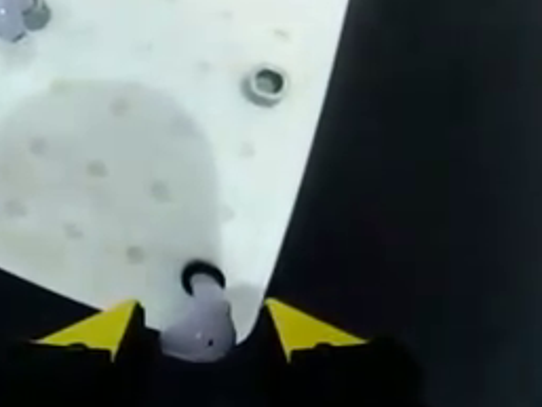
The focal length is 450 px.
ok so the board seen at (144, 150) and the lavender earbud seen at (201, 332), which one is further away from the camera in this shot

the board

How far into the scene is the black peg seen at (190, 273), counting from the camera?

12.6cm

Compare point (283, 85) with point (405, 205): which one is closer to the camera?

point (283, 85)

Which lies at the greater depth: point (81, 138) or point (397, 36)?

point (397, 36)

Tell me if point (422, 7) is beyond 30cm from the camera.

no

